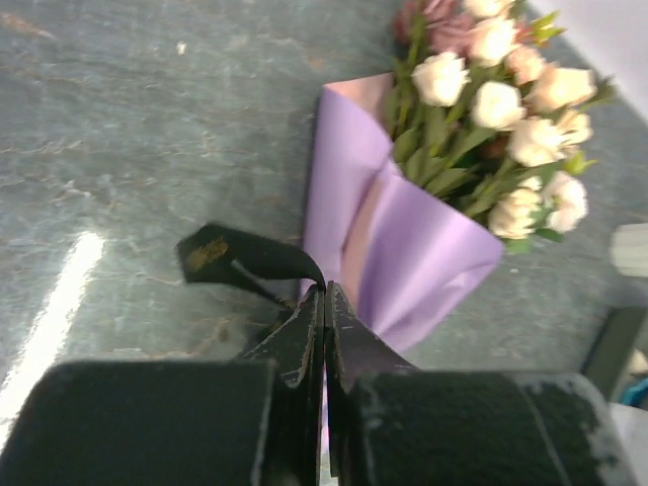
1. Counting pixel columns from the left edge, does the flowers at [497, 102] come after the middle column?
yes
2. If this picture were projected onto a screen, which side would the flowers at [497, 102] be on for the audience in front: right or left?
right
